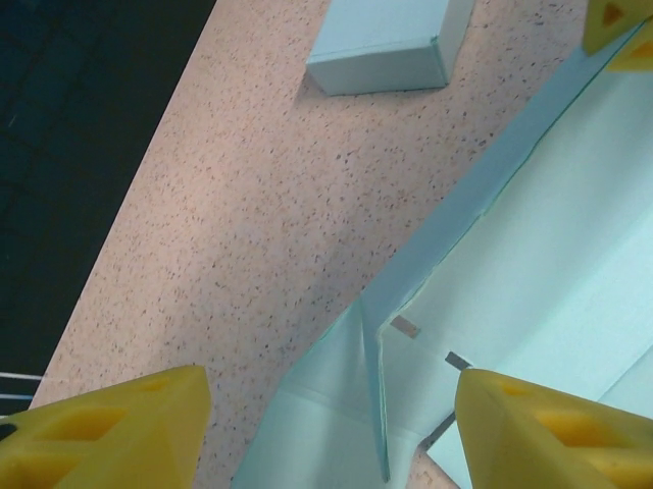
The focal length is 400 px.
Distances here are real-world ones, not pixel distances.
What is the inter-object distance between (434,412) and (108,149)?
0.395 meters

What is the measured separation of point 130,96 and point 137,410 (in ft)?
1.430

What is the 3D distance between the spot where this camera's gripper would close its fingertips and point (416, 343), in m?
0.086

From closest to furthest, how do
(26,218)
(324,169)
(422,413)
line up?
(422,413), (324,169), (26,218)

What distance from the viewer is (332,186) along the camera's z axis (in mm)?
301

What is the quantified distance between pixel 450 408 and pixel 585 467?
0.512 feet

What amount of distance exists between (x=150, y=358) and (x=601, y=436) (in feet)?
1.066

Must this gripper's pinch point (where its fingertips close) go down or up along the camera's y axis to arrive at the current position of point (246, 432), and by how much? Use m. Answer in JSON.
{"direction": "down", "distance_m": 0.089}

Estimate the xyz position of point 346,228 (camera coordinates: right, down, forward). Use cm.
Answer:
(1.4, -1.1, 28.1)

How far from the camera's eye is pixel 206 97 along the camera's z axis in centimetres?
42.8

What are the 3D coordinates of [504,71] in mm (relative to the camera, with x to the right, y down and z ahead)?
(122, -118, 269)

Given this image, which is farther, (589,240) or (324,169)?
(324,169)

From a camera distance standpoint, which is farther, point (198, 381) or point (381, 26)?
point (381, 26)

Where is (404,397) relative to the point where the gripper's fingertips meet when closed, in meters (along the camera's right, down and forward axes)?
(0.035, 0.037, 0.091)

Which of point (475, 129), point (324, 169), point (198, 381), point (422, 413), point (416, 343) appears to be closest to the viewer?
point (198, 381)

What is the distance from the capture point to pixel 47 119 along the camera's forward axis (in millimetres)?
360

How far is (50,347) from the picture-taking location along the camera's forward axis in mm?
382

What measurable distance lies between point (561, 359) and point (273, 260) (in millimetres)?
194

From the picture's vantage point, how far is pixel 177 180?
1.298 ft

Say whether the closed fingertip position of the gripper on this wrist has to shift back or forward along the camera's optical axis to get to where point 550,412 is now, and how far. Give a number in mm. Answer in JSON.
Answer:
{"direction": "back", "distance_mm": 24}

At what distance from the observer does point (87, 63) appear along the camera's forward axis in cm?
38.3

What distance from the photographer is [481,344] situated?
184mm

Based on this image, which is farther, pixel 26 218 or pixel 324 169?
pixel 26 218

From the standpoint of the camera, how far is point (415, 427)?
19.7cm

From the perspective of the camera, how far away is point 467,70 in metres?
0.284

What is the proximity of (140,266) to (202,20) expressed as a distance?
1.046ft

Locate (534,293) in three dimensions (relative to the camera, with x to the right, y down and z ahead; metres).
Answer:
(0.096, 0.023, 0.182)
